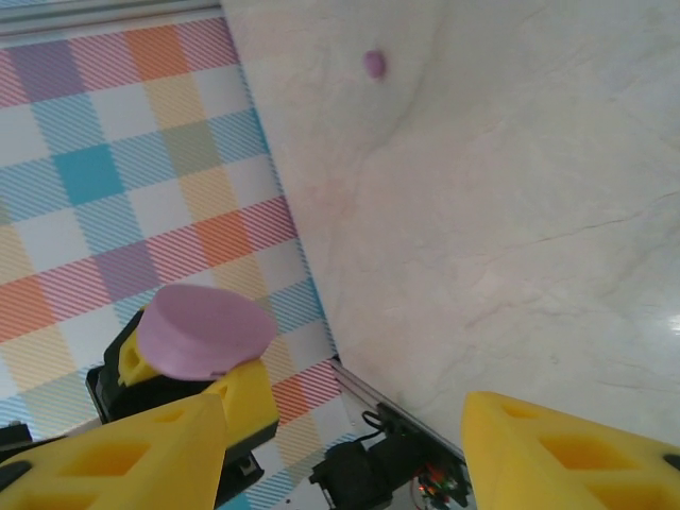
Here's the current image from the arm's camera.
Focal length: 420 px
- Across and up/down, how far is the tiny purple pebble-like earbud from where the TCP is pointing? Round it. Answer in a sentence.
- The planar move that aligns the end effector with the tiny purple pebble-like earbud is 0.03 m to the right and 0.07 m up.
- How far away from the viewer does the tiny purple pebble-like earbud sit? Round it. Answer in a sentence.
- The range from the camera to the tiny purple pebble-like earbud is 0.35 m.
